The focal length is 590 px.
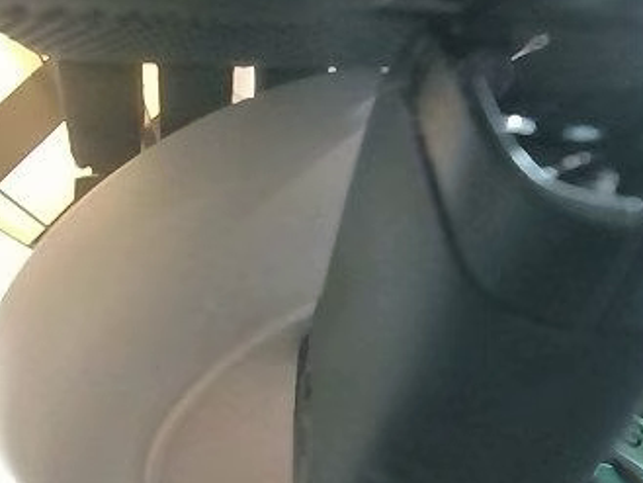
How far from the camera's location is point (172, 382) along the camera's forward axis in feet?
0.304

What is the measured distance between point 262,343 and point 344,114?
38 mm

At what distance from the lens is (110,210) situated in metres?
0.098

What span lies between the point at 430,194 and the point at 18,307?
77 millimetres

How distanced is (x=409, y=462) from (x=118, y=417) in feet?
0.160

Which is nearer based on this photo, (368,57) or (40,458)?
(368,57)

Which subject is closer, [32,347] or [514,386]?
[514,386]

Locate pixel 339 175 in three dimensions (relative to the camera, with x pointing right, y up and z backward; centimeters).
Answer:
(0.2, 1.0, -9.3)

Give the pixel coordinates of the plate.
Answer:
(141, 403)

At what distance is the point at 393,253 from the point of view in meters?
0.067

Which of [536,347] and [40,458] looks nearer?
[536,347]

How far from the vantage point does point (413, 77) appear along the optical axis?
6.2cm

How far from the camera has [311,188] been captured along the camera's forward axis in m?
0.093

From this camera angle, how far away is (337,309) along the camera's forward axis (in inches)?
3.13

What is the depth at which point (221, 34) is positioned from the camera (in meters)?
0.066

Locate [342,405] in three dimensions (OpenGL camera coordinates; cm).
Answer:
(0.3, -2.2, -8.1)

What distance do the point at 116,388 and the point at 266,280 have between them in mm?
31

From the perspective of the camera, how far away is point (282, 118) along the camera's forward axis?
0.097m
